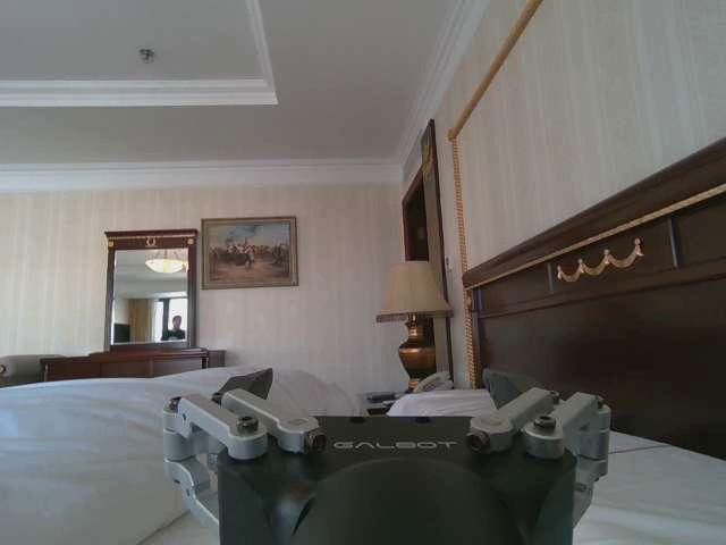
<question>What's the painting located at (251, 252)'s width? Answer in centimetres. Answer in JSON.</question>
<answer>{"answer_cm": 77.4}</answer>
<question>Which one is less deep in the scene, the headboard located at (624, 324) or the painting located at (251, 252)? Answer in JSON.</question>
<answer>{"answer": "headboard"}</answer>
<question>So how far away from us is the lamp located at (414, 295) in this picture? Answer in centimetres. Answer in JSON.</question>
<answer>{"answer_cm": 235.1}</answer>
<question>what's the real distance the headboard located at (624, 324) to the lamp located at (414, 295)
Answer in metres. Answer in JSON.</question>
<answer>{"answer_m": 1.389}</answer>
